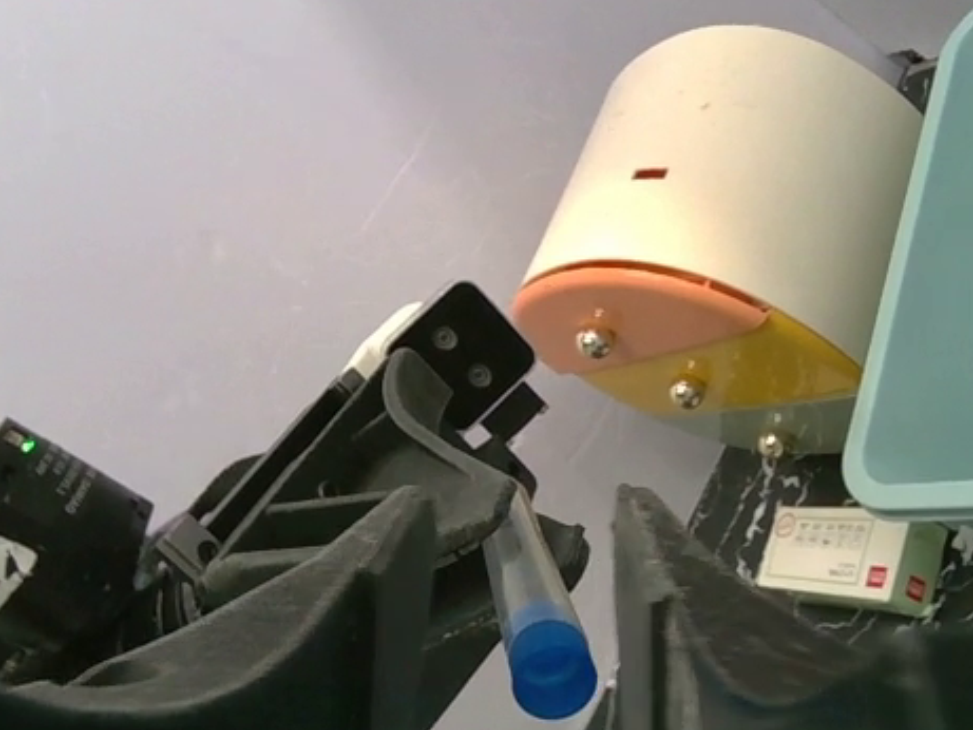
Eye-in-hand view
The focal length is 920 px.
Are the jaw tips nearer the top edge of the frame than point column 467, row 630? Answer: yes
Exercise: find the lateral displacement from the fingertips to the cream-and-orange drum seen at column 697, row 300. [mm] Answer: 78 millimeters to the right
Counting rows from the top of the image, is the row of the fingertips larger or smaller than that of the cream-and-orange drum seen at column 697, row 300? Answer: larger
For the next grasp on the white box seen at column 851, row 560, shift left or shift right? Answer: right
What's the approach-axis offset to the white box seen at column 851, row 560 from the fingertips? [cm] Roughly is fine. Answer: 19 centimeters
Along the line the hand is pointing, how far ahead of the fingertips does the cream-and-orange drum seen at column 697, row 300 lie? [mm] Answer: 255 millimeters
